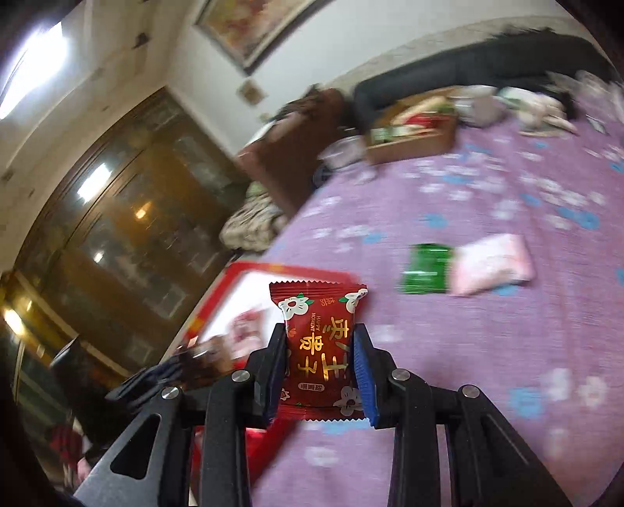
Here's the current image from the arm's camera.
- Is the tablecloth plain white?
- No, it's purple with flowers.
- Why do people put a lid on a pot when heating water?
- The lid traps heat, so the water boils sooner.
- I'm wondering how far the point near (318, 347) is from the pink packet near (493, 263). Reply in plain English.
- The pink packet near (493, 263) and the point near (318, 347) are 148 millimetres apart.
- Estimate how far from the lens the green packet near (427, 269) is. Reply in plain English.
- The picture puts the green packet near (427, 269) at a depth of 198 millimetres.
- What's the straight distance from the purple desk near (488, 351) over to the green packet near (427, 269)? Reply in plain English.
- distance from the purple desk near (488, 351) to the green packet near (427, 269) is roughly 92 millimetres
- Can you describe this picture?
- A black gripper is in a living room, beside a table with a purple floral cloth, with brown doors and dark seating in the background.
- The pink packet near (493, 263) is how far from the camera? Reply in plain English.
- The camera is separated from the pink packet near (493, 263) by 150 millimetres.
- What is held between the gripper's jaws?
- A red snack packet
